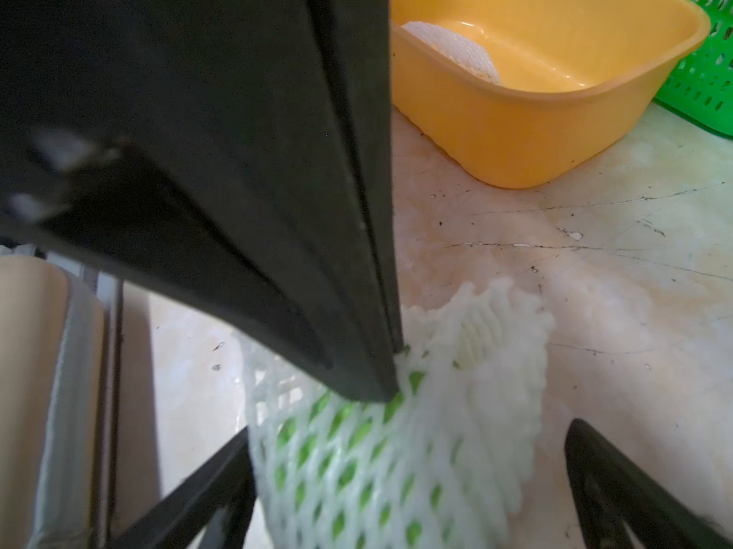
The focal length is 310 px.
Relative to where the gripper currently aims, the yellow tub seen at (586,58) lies 14.1 cm right and 11.9 cm up.
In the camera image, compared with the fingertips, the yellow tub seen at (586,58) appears higher.
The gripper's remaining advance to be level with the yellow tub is 23.1 cm.
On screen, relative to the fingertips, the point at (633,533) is lower.
